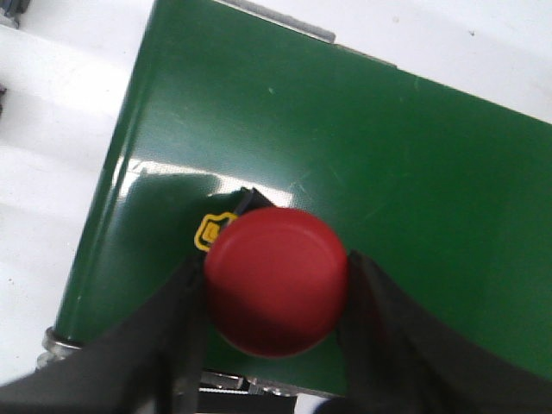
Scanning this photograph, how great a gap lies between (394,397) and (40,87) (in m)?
0.231

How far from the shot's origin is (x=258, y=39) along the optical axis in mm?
183

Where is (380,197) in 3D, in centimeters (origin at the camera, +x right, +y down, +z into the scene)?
(4.8, 0.5, 19.4)

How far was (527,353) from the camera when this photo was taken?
208 millimetres

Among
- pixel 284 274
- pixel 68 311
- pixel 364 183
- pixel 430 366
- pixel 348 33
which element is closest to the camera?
pixel 430 366

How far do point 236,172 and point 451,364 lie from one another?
0.413 ft

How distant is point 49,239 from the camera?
229 mm

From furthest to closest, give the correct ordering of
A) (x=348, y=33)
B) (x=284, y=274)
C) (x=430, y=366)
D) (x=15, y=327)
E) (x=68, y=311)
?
1. (x=348, y=33)
2. (x=15, y=327)
3. (x=68, y=311)
4. (x=284, y=274)
5. (x=430, y=366)

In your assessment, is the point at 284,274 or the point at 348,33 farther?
the point at 348,33

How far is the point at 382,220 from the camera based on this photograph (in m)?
0.194

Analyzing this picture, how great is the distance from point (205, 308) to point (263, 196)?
0.072m

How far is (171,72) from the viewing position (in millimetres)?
176

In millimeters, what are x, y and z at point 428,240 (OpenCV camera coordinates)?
(71, 24, 198)

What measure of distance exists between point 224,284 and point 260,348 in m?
0.020

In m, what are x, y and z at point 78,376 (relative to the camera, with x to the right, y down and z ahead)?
(-0.029, 0.028, 0.064)

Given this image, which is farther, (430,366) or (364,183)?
(364,183)

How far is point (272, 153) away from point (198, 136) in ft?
0.105

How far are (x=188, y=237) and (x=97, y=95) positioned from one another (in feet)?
0.368

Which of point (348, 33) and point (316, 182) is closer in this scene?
point (316, 182)

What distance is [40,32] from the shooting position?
0.756 feet

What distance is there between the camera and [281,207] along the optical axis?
12.3 cm

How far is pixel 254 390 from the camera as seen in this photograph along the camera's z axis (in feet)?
0.661

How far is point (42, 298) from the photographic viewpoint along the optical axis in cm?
22.8
